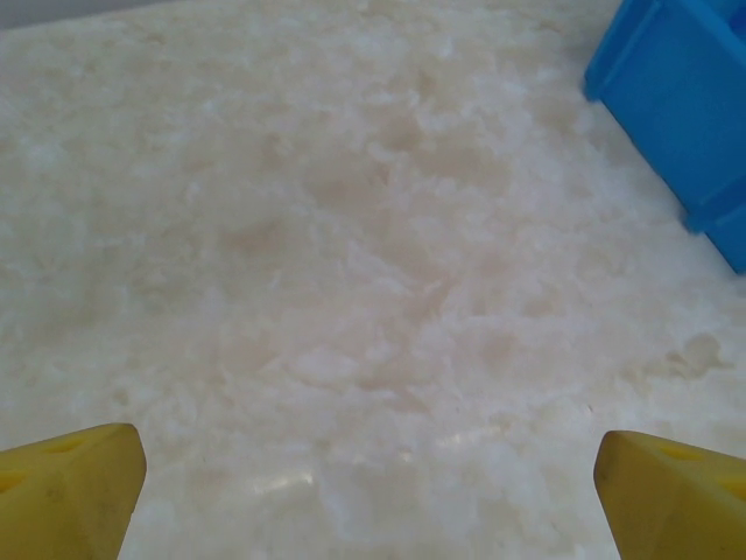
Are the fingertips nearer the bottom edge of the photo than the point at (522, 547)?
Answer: No.
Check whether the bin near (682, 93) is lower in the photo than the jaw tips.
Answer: No.
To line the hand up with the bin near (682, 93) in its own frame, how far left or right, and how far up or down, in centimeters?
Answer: Right 21.5 cm; up 5.2 cm.
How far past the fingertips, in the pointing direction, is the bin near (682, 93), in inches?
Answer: Approx. 10.6 in.
